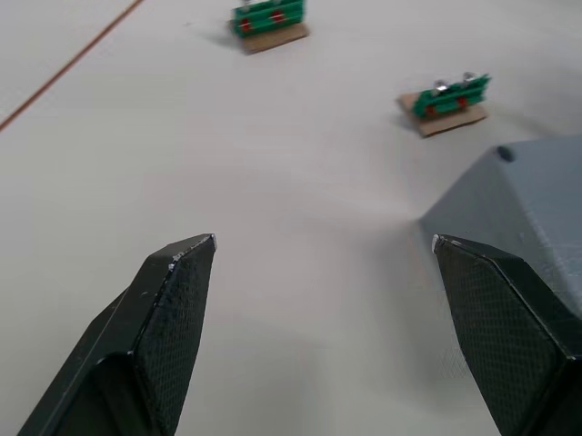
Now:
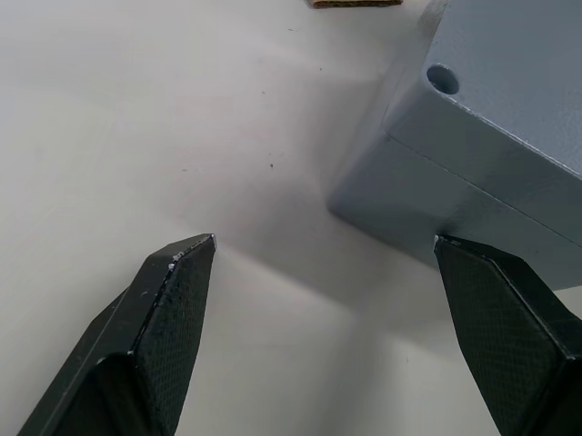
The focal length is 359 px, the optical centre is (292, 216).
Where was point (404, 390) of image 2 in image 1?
out of view
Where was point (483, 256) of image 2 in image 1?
on the gripper
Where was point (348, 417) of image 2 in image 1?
out of view
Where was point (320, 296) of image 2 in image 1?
hidden
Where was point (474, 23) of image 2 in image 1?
out of view
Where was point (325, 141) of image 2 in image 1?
hidden
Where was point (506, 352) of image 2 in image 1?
on the gripper
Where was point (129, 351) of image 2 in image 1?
on the gripper
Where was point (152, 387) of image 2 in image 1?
on the gripper
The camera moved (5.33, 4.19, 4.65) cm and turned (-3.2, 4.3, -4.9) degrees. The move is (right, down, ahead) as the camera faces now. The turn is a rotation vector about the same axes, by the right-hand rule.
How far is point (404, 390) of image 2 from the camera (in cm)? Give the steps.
Match in image 1: out of view, so can't triangulate
Depth ~ 9.8 cm
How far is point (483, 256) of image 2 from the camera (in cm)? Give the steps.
Match in image 1: it moves with the camera, so can't triangulate
Depth ~ 7.8 cm
